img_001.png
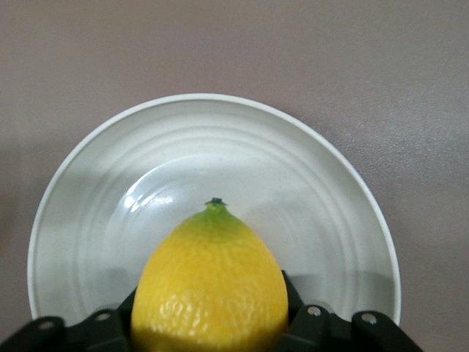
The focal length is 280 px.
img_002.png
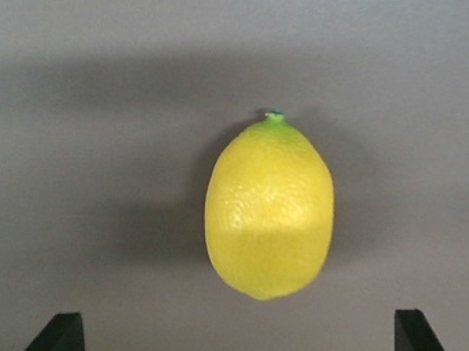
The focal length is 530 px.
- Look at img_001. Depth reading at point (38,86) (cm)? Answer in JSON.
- {"value_cm": 18.6}
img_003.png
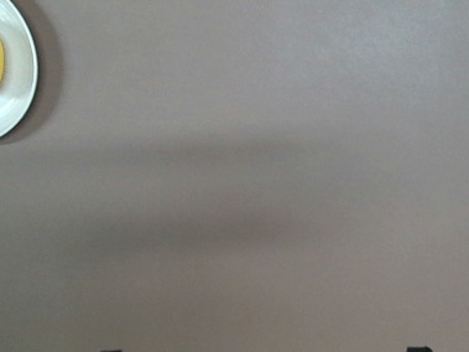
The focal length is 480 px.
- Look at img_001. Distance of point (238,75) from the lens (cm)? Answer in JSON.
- {"value_cm": 16.5}
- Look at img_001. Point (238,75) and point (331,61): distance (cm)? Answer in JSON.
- {"value_cm": 5.3}
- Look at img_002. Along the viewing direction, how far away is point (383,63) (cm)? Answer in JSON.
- {"value_cm": 26.3}
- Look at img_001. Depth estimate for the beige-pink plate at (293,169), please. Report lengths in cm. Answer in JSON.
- {"value_cm": 14.9}
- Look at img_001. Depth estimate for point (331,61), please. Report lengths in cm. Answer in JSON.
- {"value_cm": 15.7}
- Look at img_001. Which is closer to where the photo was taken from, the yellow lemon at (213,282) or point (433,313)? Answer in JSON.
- {"value": "yellow lemon at (213,282)"}
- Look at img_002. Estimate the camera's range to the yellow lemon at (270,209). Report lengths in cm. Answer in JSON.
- {"value_cm": 22.4}
